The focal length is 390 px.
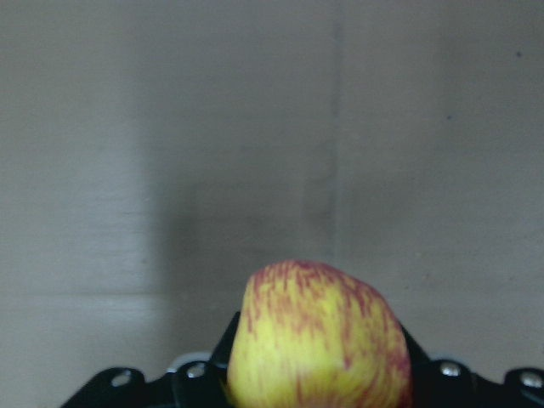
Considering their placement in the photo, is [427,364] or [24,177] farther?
[24,177]

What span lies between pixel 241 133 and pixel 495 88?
0.405 ft

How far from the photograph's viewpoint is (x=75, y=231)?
0.657 ft

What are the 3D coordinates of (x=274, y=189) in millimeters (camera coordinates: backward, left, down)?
(-196, 0, -7)

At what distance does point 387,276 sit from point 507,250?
0.062 metres

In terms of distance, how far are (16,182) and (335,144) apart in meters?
0.161

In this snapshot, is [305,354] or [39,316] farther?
[39,316]

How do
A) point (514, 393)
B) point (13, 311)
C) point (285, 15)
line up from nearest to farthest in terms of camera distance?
point (514, 393), point (285, 15), point (13, 311)

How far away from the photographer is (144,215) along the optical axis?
199mm

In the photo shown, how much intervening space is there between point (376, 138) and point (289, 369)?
123mm

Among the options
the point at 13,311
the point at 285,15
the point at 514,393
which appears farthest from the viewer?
the point at 13,311

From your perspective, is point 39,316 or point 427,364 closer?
point 427,364

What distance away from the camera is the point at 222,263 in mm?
202

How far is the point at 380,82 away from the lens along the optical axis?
0.188 meters

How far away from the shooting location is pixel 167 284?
204mm

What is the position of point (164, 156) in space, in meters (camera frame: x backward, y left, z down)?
(-0.194, 0.055, -0.023)

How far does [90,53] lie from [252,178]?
0.098 m

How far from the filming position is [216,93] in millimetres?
189

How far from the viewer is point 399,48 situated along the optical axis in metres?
0.185

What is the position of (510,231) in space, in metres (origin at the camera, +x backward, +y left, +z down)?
(-0.198, -0.118, 0.014)

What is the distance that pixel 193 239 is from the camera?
200mm

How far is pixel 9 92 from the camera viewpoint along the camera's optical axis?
191 millimetres

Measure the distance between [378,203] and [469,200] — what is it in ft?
0.149
